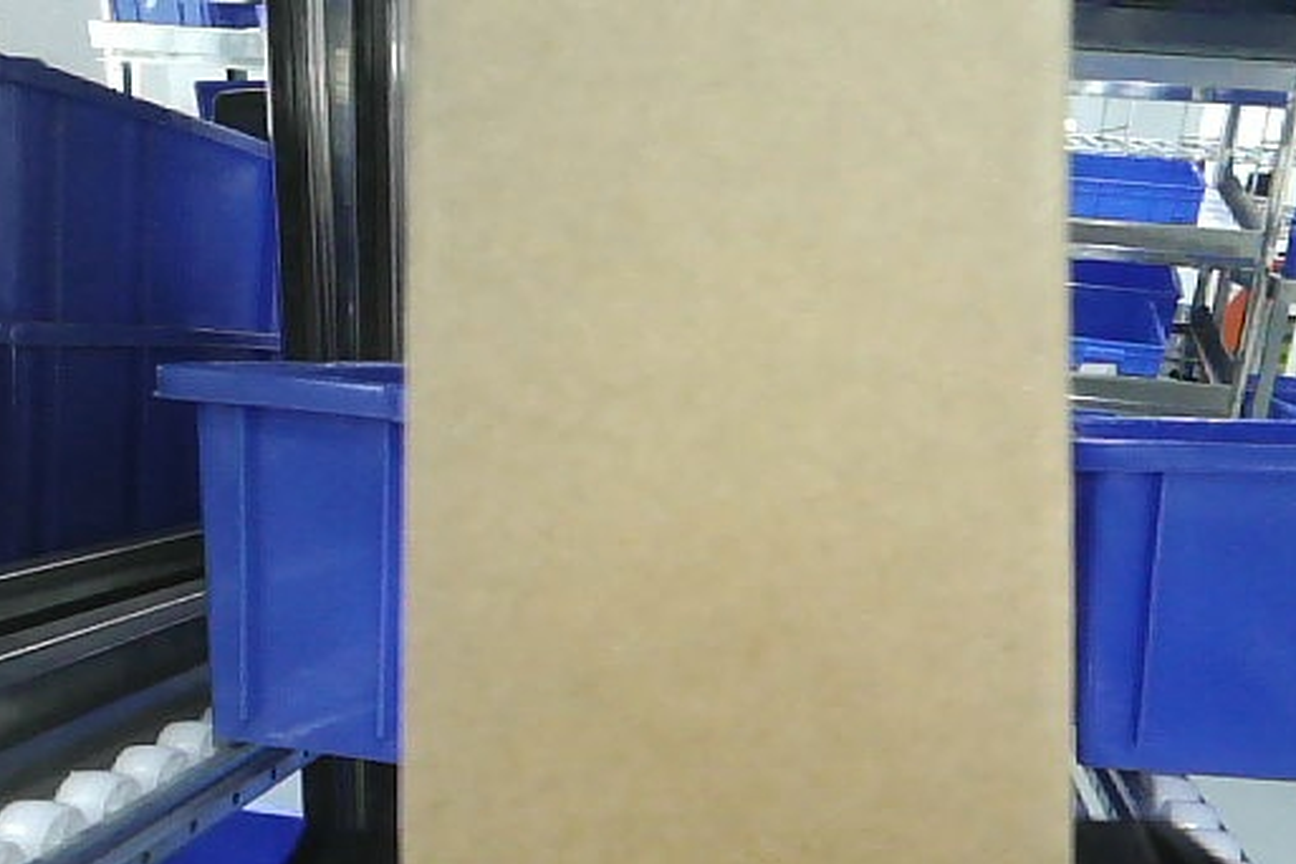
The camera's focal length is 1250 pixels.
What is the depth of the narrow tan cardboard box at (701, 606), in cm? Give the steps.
Physical size ≈ 4.5 cm
Edge pixels: (408, 606), (1069, 606)
Apparent size = 1069 - 408 = 661 px
Distance = focal length · physical size / apparent size = 1250 · 4.5 / 661 = 8.5 cm
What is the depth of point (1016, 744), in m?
0.085
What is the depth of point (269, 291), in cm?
104.3
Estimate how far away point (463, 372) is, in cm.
8.6
